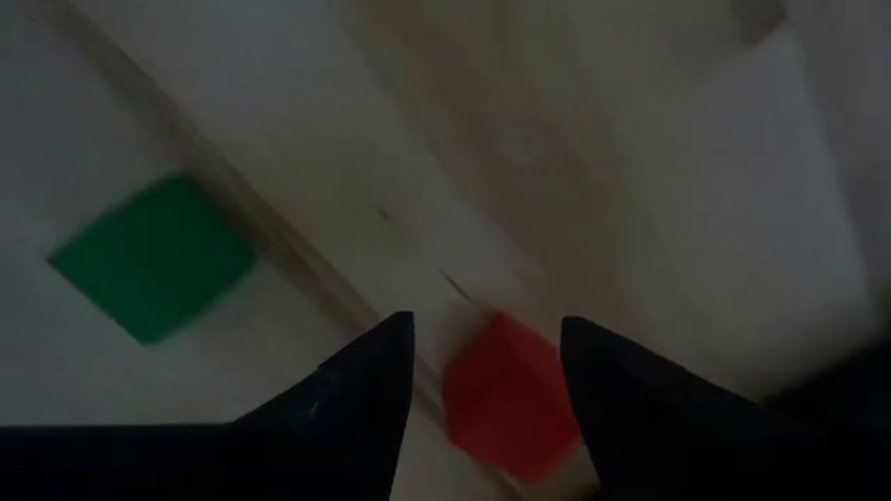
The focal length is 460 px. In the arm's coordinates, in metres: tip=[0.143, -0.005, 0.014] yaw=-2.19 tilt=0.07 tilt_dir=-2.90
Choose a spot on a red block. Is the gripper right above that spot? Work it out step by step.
Red block: pixel (510, 397)
Spot straight below the gripper: (480, 280)
Gap right in the picture ≈ 0.007 m
Gap up in the picture ≈ -0.025 m
Picture right, in the arm's axes = (cos(yaw), sin(yaw)) = (cos(-2.19), sin(-2.19)) = (-0.580, -0.814)
Picture up, in the arm's axes = (-sin(yaw), cos(yaw)) = (0.814, -0.580)
Move = gap right · picture right + gap up · picture up = 0.007 · (-0.580, -0.814) + (-0.025) · (0.814, -0.580) = (-0.024, 0.009) m
Goal = tip + move = (0.143, -0.005) + (-0.024, 0.009) = (0.119, 0.004) m
Length of the move = √((-0.024)² + 0.009²) = 0.026 m
Lined up (within 0.02 m)? 0.026 ≥ 0.02, so no
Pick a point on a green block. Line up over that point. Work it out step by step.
Green block: pixel (149, 256)
Spot straight below the gripper: (480, 280)
Gap right in the picture ≈ -0.081 m
Gap up in the picture ≈ 0.017 m
Picture right, in the arm's axes = (cos(yaw), sin(yaw)) = (cos(-2.19), sin(-2.19)) = (-0.580, -0.814)
Picture up, in the arm's axes = (-sin(yaw), cos(yaw)) = (0.814, -0.580)
Move = gap right · picture right + gap up · picture up = -0.081 · (-0.580, -0.814) + 0.017 · (0.814, -0.580) = (0.061, 0.056) m
Goal = tip + move = (0.143, -0.005) + (0.061, 0.056) = (0.204, 0.051) m
Length of the move = √(0.061² + 0.056²) = 0.083 m
Lined up before moving (within 0.02 m)? 0.083 ≥ 0.02, so no
